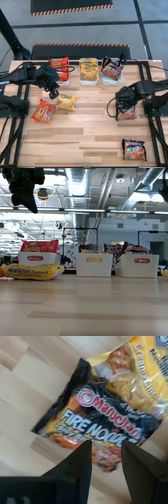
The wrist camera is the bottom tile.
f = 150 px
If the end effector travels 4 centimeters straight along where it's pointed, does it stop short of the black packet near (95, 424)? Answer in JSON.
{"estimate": true}
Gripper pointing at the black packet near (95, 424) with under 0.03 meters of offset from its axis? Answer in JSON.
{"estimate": true}
